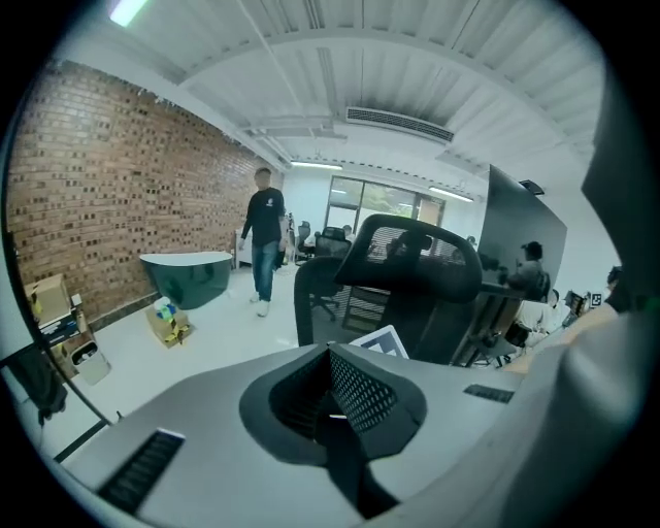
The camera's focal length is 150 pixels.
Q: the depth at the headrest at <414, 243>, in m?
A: 0.293 m
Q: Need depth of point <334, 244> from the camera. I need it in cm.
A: 211.5 cm
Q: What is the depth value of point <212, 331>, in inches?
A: 49.9 in
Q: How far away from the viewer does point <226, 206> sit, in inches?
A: 93.6 in
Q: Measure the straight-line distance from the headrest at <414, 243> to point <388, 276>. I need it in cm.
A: 8.6 cm
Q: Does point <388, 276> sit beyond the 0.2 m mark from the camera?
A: yes
